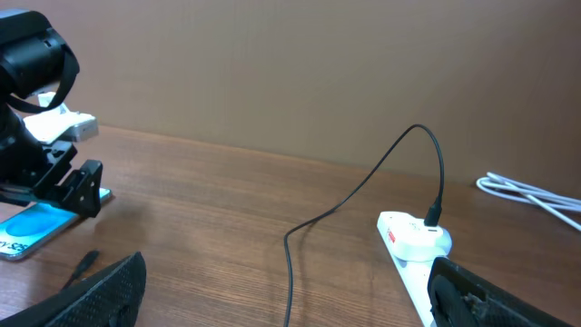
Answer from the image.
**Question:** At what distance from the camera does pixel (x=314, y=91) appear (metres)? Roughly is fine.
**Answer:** approximately 0.57 metres

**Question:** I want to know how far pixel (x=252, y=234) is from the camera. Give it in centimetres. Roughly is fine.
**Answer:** approximately 39 centimetres

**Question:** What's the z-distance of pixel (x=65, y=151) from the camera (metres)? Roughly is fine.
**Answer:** approximately 0.31 metres

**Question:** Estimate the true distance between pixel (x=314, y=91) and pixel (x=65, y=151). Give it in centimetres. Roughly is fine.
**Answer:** approximately 41 centimetres

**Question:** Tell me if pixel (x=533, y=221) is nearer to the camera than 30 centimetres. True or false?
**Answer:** false

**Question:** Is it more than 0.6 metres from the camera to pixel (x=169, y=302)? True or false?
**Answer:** false

